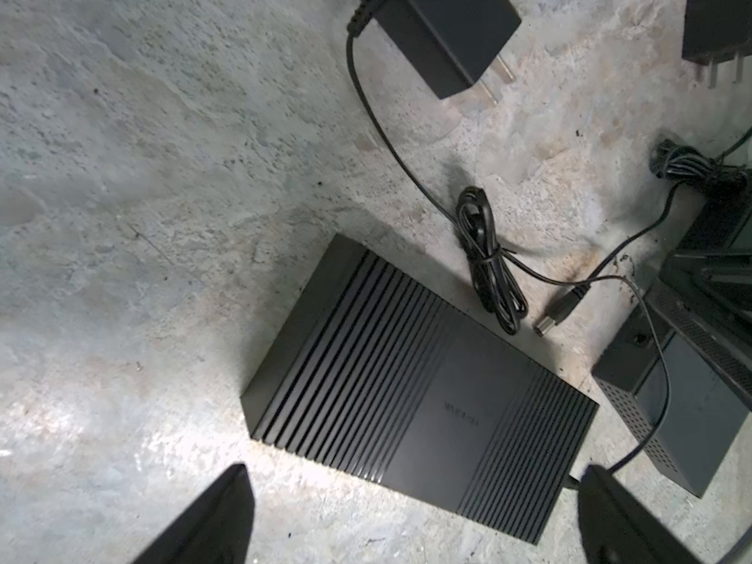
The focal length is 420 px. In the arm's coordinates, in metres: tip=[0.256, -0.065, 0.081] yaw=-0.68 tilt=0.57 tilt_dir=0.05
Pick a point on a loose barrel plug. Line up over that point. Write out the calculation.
Loose barrel plug: pixel (557, 313)
Going straight down, the gripper lands at: (345, 395)
Offset right in the image ~ 0.113 m
Offset up in the image ~ 0.009 m
Image right, in the arm's axes = (cos(yaw), sin(yaw)) = (cos(-0.68), sin(-0.68)) = (0.778, -0.629)
Image up, in the arm's axes = (-sin(yaw), cos(yaw)) = (0.629, 0.778)
Move = offset right * image right + offset up * image up = 0.113 * (0.778, -0.629) + 0.009 * (0.629, 0.778) = (0.094, -0.064) m
New position = tip + move = (0.256, -0.065) + (0.094, -0.064) = (0.350, -0.129) m
Length of the move = sqrt(0.094**2 + (-0.064)**2) = 0.114 m
Lined up before moving (within 0.02 m)? 0.114 >= 0.02, so no
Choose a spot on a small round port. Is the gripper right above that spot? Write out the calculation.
Small round port: pixel (641, 338)
Going straight down, the gripper lands at: (345, 395)
Offset right in the image ~ 0.163 m
Offset up in the image ~ -0.007 m, ignoring height (the point only appears above the landing spot because of the viewpoint)
Image right, in the arm's axes = (cos(yaw), sin(yaw)) = (cos(-0.68), sin(-0.68)) = (0.778, -0.629)
Image up, in the arm's axes = (-sin(yaw), cos(yaw)) = (0.629, 0.778)
Move = offset right * image right + offset up * image up = 0.163 * (0.778, -0.629) + (-0.007) * (0.629, 0.778) = (0.122, -0.108) m
New position = tip + move = (0.256, -0.065) + (0.122, -0.108) = (0.378, -0.173) m
Length of the move = sqrt(0.122**2 + (-0.108)**2) = 0.163 m
Lined up (within 0.02 m)? 0.163 >= 0.02, so no
